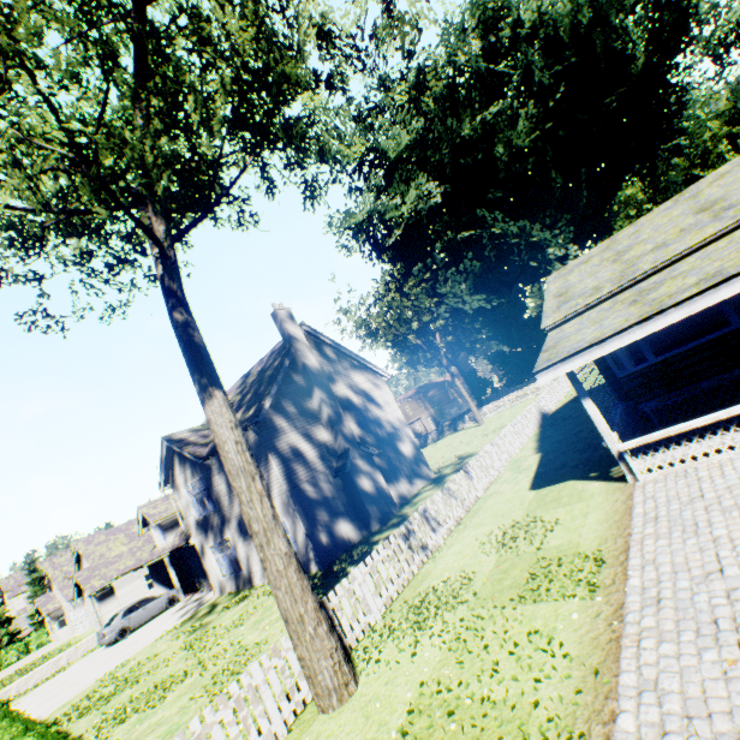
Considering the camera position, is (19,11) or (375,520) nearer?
(19,11)

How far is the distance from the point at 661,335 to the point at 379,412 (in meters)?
15.7

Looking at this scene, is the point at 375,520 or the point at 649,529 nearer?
the point at 649,529

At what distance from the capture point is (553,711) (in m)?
4.58

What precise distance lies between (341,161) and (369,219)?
6840 millimetres

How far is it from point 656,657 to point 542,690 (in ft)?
4.72

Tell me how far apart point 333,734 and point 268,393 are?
42.7ft

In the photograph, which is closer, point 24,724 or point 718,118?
point 24,724

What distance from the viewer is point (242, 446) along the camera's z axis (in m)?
7.82

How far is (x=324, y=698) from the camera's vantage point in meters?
6.69

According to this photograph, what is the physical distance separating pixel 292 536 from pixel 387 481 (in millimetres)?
6129

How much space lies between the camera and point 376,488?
1923cm

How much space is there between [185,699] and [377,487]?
11.0m

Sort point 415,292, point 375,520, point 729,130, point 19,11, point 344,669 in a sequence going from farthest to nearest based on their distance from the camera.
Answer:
point 729,130 → point 415,292 → point 375,520 → point 19,11 → point 344,669

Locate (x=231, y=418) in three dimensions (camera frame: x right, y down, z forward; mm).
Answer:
(-2896, 1012, 7971)

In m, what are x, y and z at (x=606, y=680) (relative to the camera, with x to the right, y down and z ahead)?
(2.84, 3.74, 4.60)

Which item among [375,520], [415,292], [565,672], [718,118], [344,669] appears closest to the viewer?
[565,672]

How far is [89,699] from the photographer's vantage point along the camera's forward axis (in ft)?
47.9

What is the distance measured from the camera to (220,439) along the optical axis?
775 cm

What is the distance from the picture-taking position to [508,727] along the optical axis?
4.67 metres

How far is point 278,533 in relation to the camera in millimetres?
7386

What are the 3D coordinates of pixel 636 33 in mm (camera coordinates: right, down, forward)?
(19905, -25251, 29221)

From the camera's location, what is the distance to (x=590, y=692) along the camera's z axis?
4581mm
